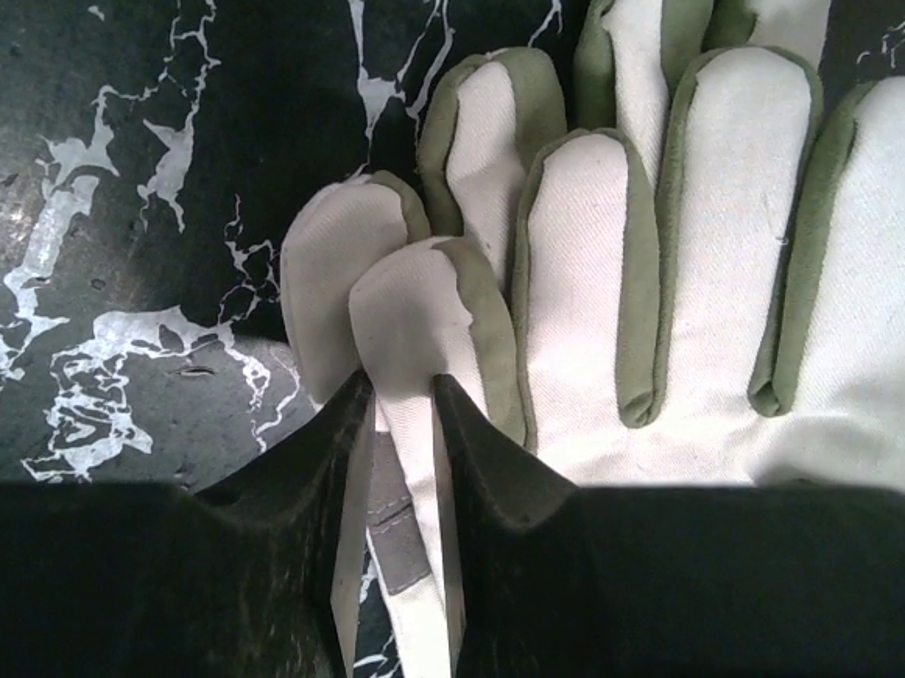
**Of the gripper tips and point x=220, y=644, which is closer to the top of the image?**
The gripper tips.

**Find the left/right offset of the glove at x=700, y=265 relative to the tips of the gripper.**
Right by 6.7 cm.

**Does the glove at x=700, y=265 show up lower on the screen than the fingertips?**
No.

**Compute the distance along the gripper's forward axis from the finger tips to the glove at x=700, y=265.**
Around 1.4 cm.

